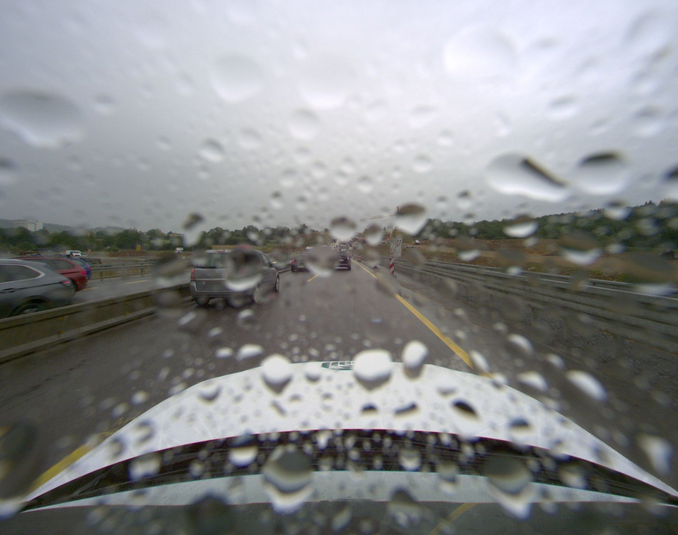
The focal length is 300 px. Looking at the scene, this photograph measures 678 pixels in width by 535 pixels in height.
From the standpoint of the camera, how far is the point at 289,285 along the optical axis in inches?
529

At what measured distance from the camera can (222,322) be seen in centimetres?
734

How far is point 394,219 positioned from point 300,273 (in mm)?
8454

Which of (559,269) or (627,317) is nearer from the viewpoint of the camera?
(627,317)

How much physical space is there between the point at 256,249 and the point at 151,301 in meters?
2.83

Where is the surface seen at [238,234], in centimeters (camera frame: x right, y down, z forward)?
(-258, -86, 760)

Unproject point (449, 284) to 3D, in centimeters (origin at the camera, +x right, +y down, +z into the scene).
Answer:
(531, 79, 1434)

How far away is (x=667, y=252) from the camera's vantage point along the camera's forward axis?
28.6m

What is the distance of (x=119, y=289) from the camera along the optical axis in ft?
21.6

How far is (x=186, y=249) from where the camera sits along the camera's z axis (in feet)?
24.8

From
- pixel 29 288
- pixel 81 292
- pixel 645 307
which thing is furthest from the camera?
pixel 81 292

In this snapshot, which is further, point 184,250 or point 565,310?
point 184,250

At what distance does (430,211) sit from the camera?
30.1 meters

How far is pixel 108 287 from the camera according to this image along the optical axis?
6643 mm

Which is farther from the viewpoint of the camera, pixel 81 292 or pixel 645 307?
pixel 81 292

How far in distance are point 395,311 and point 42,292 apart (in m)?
15.3

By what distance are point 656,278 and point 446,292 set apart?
8060 mm

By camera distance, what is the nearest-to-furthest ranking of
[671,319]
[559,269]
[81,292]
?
[671,319], [81,292], [559,269]

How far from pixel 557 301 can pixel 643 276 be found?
10.4m

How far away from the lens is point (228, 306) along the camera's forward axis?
756 centimetres

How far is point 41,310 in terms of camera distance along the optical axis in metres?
5.55

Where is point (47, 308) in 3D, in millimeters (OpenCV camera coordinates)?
(-5551, 765, 5740)

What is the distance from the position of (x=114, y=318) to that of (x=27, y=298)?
53.9 inches
